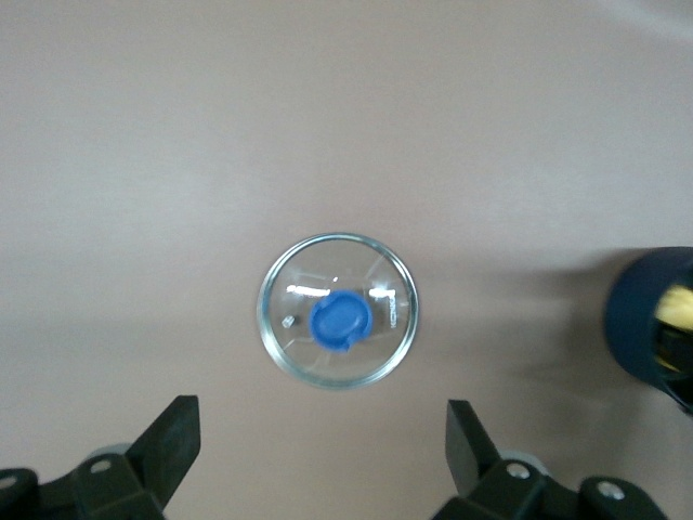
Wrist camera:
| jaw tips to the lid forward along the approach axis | 237 mm |
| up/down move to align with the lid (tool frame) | 4 mm up |
